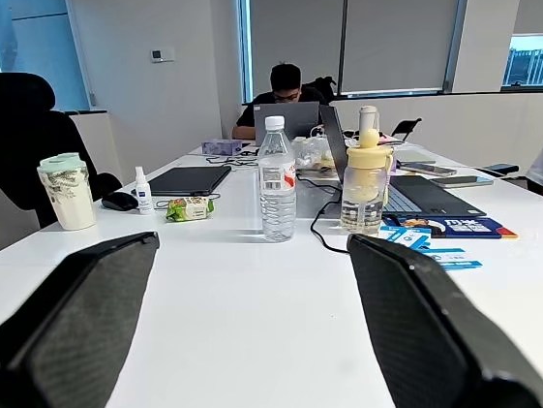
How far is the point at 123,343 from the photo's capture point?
2.89 inches

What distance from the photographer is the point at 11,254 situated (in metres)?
0.564

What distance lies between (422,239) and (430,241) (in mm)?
12

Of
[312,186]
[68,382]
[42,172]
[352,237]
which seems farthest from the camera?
[312,186]

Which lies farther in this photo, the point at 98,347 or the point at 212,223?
the point at 212,223

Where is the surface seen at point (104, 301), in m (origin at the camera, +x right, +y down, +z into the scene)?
(-0.039, 0.023, 0.066)

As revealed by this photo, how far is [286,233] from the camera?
541mm

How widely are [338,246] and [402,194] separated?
0.323 metres

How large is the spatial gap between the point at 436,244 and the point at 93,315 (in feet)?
1.796

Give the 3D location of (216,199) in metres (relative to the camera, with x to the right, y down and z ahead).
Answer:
(-0.155, -0.013, 0.821)

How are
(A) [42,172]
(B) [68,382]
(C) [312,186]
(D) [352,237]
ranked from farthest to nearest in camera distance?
1. (C) [312,186]
2. (A) [42,172]
3. (D) [352,237]
4. (B) [68,382]

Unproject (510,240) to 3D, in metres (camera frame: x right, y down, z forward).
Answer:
(0.407, 0.064, 0.508)

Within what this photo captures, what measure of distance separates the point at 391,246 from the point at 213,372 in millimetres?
283

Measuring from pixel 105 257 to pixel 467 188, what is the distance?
930 mm

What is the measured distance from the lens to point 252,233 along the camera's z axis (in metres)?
0.601

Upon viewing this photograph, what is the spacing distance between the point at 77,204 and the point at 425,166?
3.371ft

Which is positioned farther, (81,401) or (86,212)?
(86,212)

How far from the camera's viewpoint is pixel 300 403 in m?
0.254

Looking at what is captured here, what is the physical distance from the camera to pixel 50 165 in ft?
1.946

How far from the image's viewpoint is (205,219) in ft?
2.228

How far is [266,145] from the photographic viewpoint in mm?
501

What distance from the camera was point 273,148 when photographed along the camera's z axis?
19.52 inches
